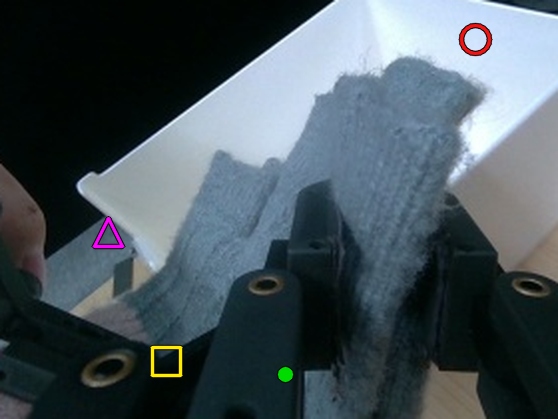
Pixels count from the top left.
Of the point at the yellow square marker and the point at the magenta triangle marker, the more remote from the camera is the point at the magenta triangle marker.
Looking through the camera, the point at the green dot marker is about 2.1 inches away.
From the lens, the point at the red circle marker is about 11.5 inches away.
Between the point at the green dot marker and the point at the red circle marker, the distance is 12.2 inches.
